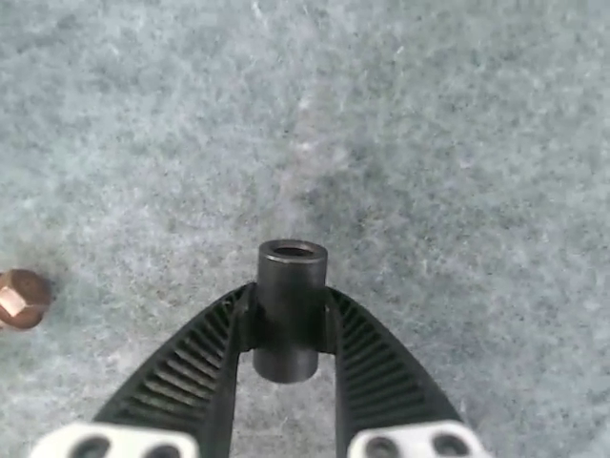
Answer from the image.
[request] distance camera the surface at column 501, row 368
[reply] approximately 0.147 meters
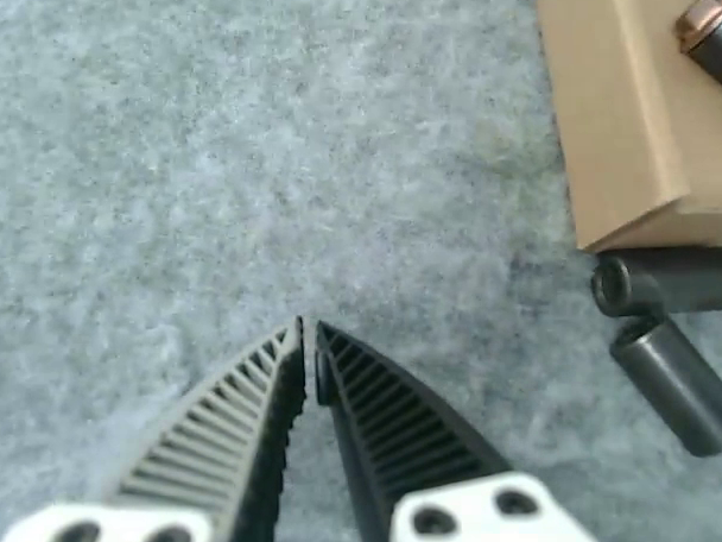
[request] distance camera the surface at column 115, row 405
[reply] approximately 0.130 meters
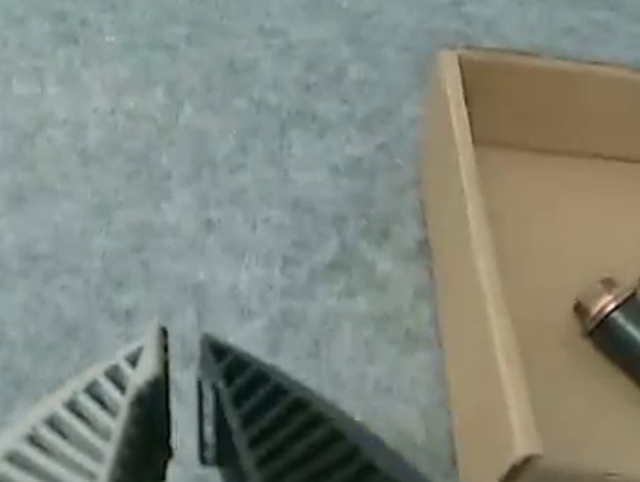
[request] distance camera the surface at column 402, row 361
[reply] approximately 0.250 meters
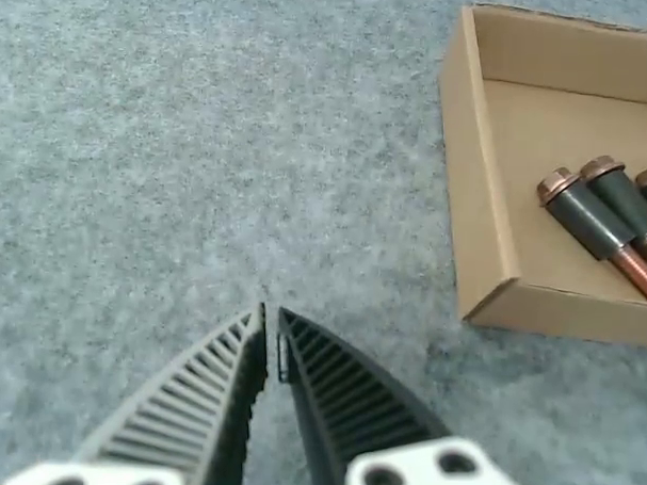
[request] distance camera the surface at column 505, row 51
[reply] approximately 0.256 meters
